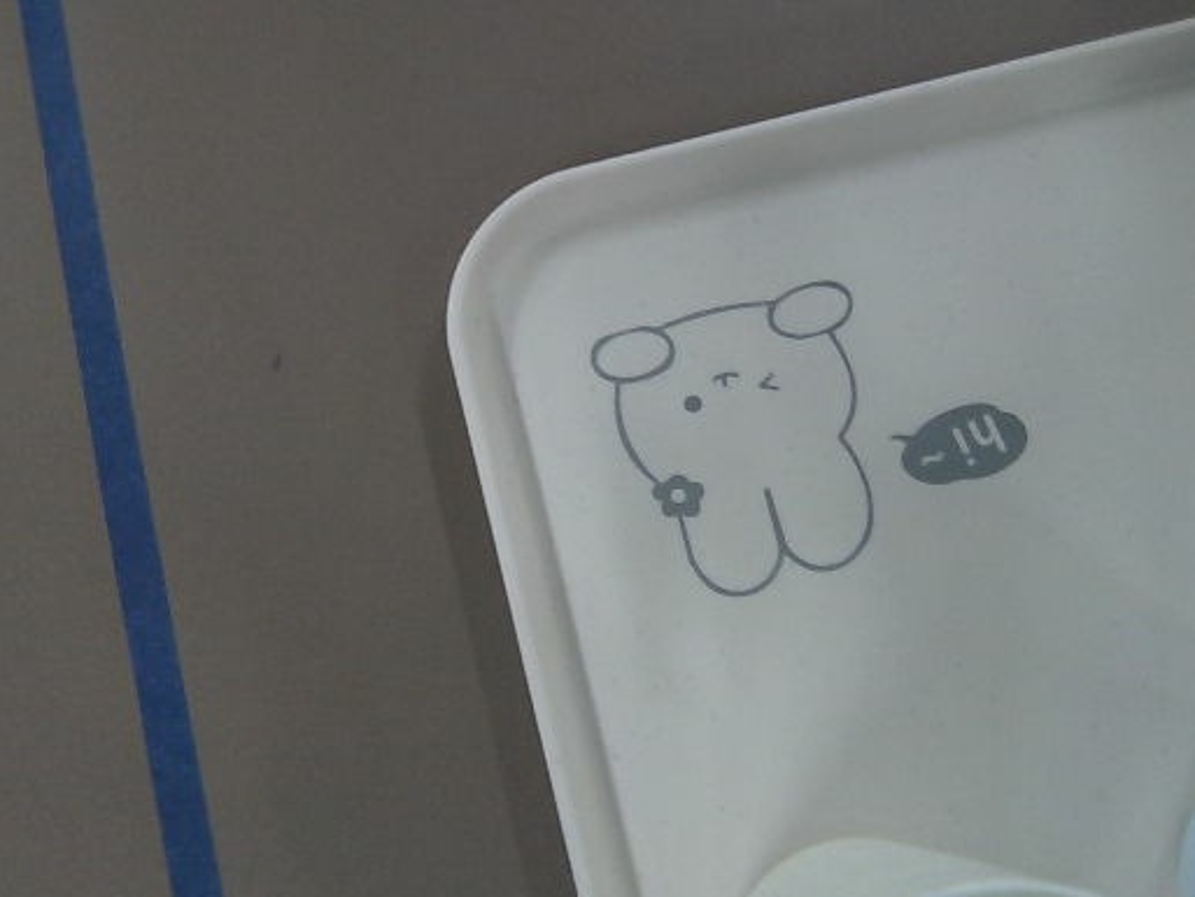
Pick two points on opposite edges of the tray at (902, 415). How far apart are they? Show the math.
Actual size ≈ 17.1 cm
Edge pixels: (877, 95), (1057, 879)
Size in pixels = √((1057 − 877)² + (879 − 95)²) = 804 px
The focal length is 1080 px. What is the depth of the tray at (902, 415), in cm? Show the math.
Depth = focal length × actual size / size in pixels = 1080 × 17.1 / 804 = 23.0 cm
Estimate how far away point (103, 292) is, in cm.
24.7
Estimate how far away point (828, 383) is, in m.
0.241
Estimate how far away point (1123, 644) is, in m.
0.231
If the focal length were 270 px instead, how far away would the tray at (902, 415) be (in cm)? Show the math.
Depth = focal length × actual size / size in pixels = 270 × 17.1 / 804 = 5.7 cm
